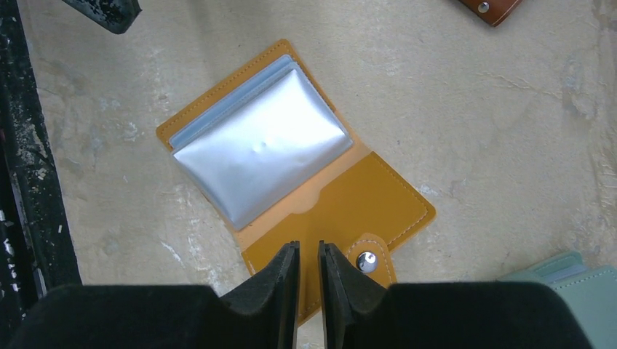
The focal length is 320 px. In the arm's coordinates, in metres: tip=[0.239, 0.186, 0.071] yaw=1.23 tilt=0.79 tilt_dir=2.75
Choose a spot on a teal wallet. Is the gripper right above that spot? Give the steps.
Teal wallet: at (586, 286)
Where the gripper would land: (306, 245)
Error right in the picture ≈ 0.169 m
Error up in the picture ≈ -0.029 m
Picture right, in the arm's axes = (cos(yaw), sin(yaw)) = (cos(1.23), sin(1.23)) = (0.334, 0.942)
Picture up, in the arm's axes = (-sin(yaw), cos(yaw)) = (-0.942, 0.334)
Move = error right × picture right + error up × picture up = 0.169 × (0.334, 0.942) + (-0.029) × (-0.942, 0.334) = (0.084, 0.150) m
New position = tip + move = (0.239, 0.186) + (0.084, 0.150) = (0.323, 0.336) m
Distance to move = √(0.084² + 0.150²) = 0.172 m
Lined up (within 0.02 m)? 0.172 ≥ 0.02, so no
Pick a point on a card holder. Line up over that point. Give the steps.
Card holder: at (350, 205)
Where the gripper would land: (306, 245)
Error right in the picture ≈ 0.025 m
Error up in the picture ≈ 0.022 m
Picture right, in the arm's axes = (cos(yaw), sin(yaw)) = (cos(1.23), sin(1.23)) = (0.334, 0.942)
Picture up, in the arm's axes = (-sin(yaw), cos(yaw)) = (-0.942, 0.334)
Move = error right × picture right + error up × picture up = 0.025 × (0.334, 0.942) + 0.022 × (-0.942, 0.334) = (-0.012, 0.031) m
New position = tip + move = (0.239, 0.186) + (-0.012, 0.031) = (0.227, 0.217) m
Distance to move = √((-0.012)² + 0.031²) = 0.033 m
Lined up before the move (within 0.02 m)? 0.033 ≥ 0.02, so no
